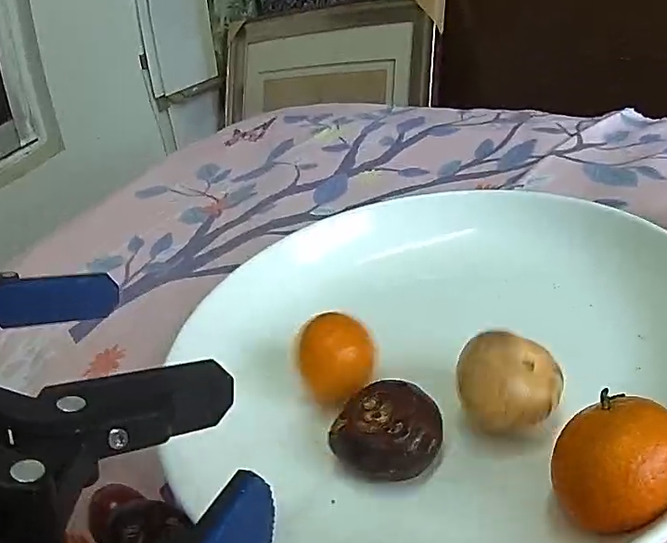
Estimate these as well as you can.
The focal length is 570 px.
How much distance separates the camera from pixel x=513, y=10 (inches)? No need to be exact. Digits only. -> 41
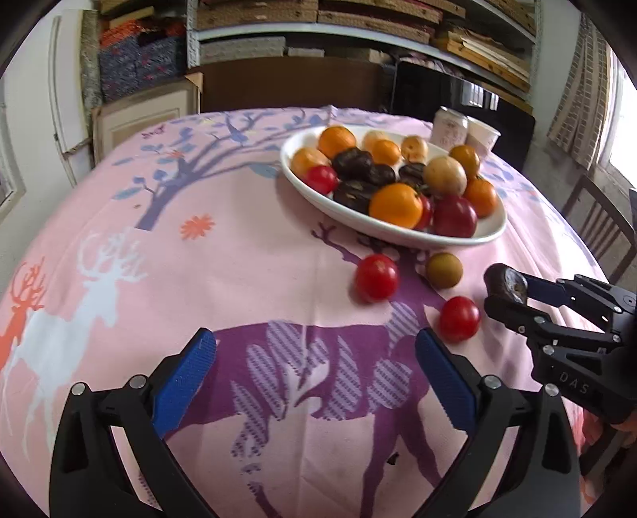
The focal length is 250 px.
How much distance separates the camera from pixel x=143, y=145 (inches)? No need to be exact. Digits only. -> 14
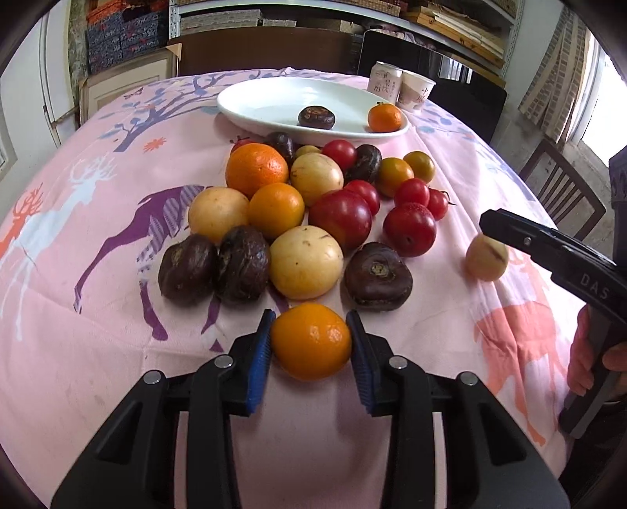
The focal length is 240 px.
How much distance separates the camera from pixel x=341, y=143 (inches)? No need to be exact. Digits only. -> 7
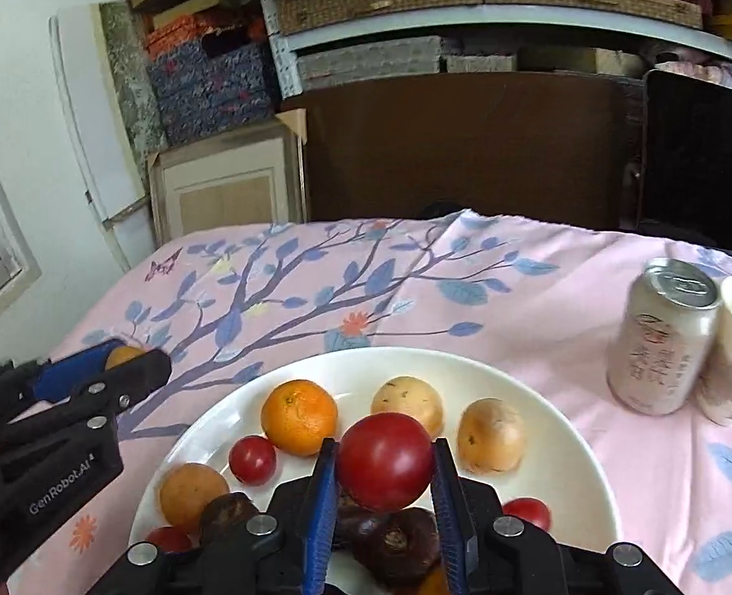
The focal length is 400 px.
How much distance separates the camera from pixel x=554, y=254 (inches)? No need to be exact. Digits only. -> 15
